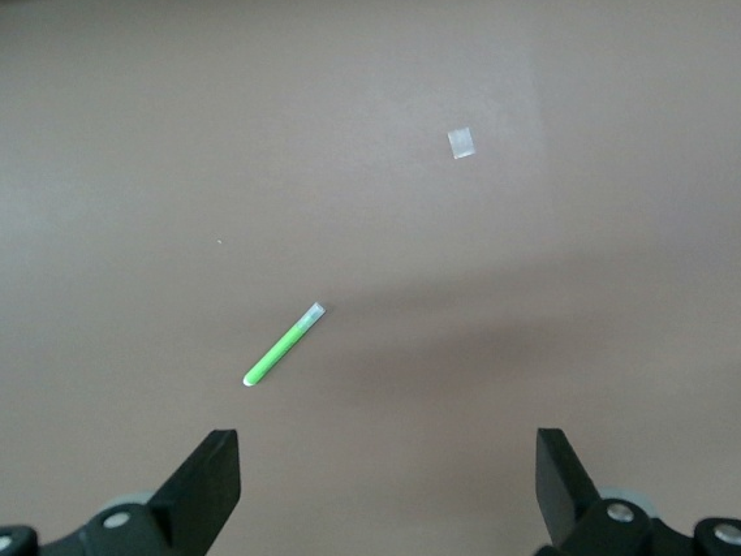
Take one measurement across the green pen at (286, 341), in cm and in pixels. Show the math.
Real size ≈ 13.3 cm
Opposite edges: (245, 384), (321, 306)
Size in the image = √((321 − 245)² + (384 − 306)²) = 109 px
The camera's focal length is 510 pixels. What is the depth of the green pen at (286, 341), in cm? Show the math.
Depth = focal length × real size / size in the image = 510 × 13.3 / 109 = 62.2 cm
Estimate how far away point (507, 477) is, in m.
0.610
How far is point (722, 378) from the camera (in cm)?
58.8
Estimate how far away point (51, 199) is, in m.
0.590
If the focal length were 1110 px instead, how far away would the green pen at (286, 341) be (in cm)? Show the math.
Depth = focal length × real size / size in the image = 1110 × 13.3 / 109 = 135.4 cm
